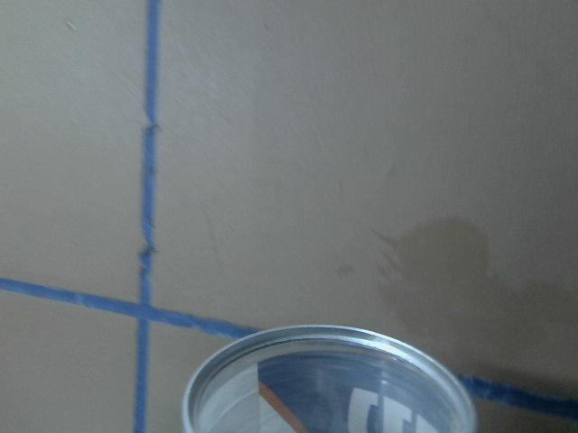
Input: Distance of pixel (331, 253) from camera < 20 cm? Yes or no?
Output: No.
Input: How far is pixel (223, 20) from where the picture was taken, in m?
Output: 0.263 m or so.
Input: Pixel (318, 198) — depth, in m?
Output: 0.246 m, roughly.
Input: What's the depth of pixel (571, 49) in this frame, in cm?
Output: I'd estimate 19.6 cm.
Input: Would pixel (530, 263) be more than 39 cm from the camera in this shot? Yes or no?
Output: No.
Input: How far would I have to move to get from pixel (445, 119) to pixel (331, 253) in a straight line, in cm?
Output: I'd say 9.5 cm.
